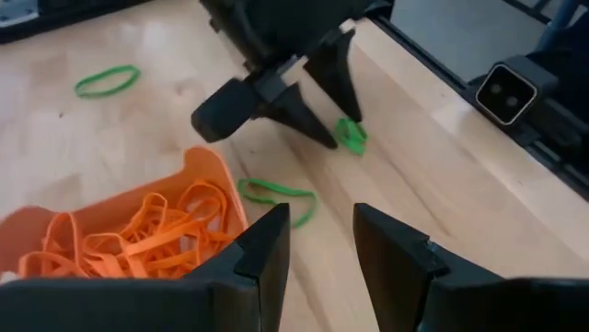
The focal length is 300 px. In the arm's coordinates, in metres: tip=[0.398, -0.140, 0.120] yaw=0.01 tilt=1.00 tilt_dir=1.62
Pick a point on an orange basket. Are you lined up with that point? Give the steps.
Orange basket: at (103, 217)
Where the gripper would land if lowered straight down: (323, 302)
Gap right in the image ≈ -0.161 m
Gap up in the image ≈ 0.055 m
Image right, in the arm's axes = (cos(yaw), sin(yaw)) = (cos(0.01), sin(0.01)) = (1.000, 0.010)
Image up, in the arm's axes = (-sin(yaw), cos(yaw)) = (-0.010, 1.000)
Move = gap right * image right + gap up * image up = -0.161 * (1.000, 0.010) + 0.055 * (-0.010, 1.000) = (-0.162, 0.053) m
New position = tip + move = (0.398, -0.140) + (-0.162, 0.053) = (0.236, -0.087) m
Length of the move = sqrt((-0.162)^2 + 0.053^2) = 0.170 m
Lined up (within 0.02 m)? 0.170 >= 0.02, so no
